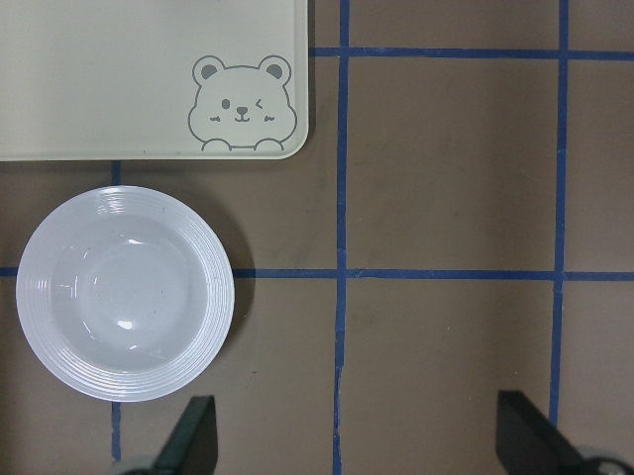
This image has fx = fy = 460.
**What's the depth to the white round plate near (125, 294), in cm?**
Around 50.0 centimeters.

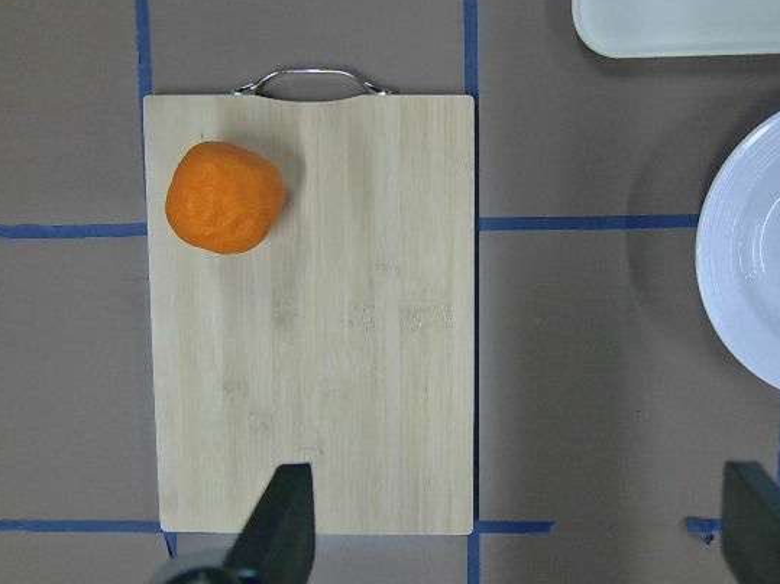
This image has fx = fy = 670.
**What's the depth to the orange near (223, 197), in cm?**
Around 42.3 centimeters.

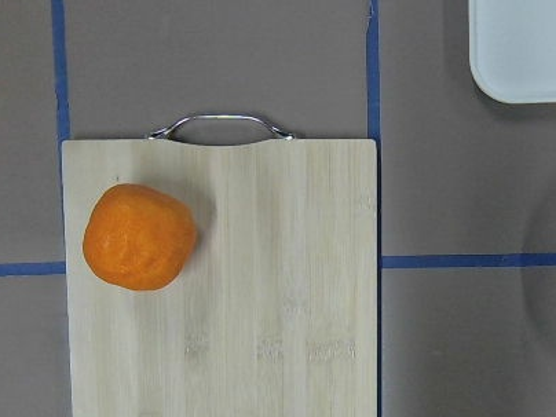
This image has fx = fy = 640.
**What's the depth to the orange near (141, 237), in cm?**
Around 42.4 centimeters.

